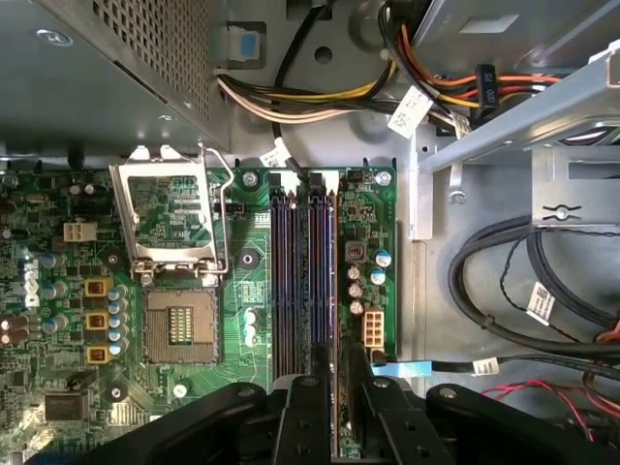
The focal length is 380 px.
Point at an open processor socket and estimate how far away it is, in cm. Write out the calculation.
Position in the image: (178, 325)
Edge pixels: (144, 326), (216, 326)
Size in pixels = 216 - 144 = 72 px
True size ≈ 4.0 cm
Distance from the camera = focal length * true size / size in pixels = 380 * 4.0 / 72 = 21.1 cm
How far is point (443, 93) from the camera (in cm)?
18.1
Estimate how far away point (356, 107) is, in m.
0.205
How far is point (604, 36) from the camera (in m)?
0.158
